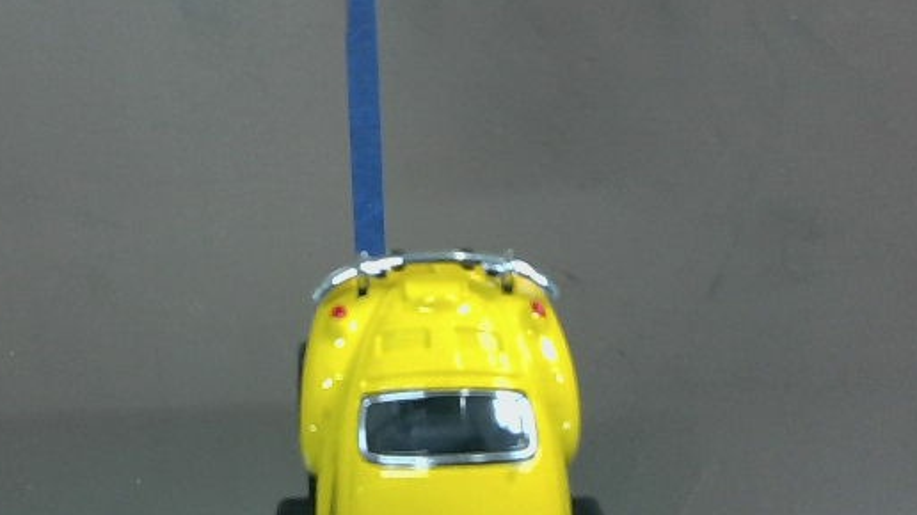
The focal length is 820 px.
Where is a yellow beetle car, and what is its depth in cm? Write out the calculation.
Position in the image: (439, 404)
Edge pixels: (304, 463), (567, 463)
Size in the image = 567 - 304 = 263 px
Physical size ≈ 4.4 cm
Depth = focal length * physical size / size in the image = 820 * 4.4 / 263 = 13.7 cm
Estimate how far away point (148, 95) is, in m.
0.263
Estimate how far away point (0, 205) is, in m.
0.268
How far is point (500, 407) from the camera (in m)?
0.129
